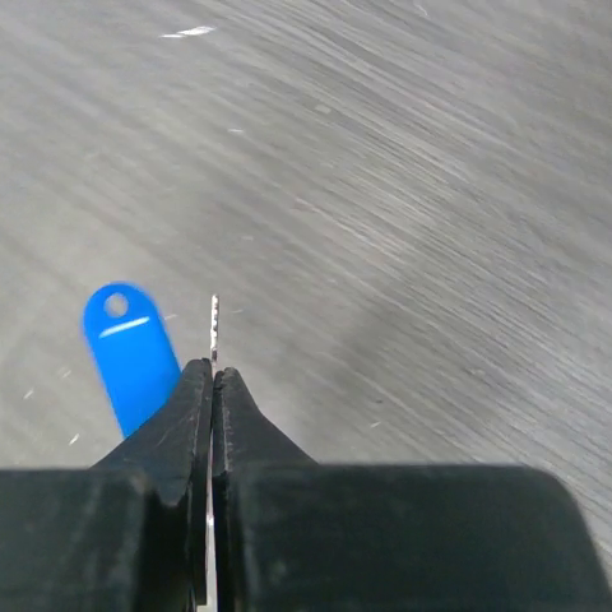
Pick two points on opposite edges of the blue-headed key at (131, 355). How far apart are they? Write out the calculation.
True size ≈ 2.0 cm
Opposite edges: (98, 368), (170, 340)
Size in the image = √((170 − 98)² + (368 − 340)²) = 77 px
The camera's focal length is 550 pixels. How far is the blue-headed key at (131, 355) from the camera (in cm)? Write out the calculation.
Distance = focal length × true size ÷ size in the image = 550 × 2.0 ÷ 77 = 14.3 cm
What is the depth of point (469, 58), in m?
0.25
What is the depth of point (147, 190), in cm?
28.0
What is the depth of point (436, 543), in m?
0.03
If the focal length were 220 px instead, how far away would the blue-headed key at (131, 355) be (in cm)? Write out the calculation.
Distance = focal length × true size ÷ size in the image = 220 × 2.0 ÷ 77 = 5.7 cm
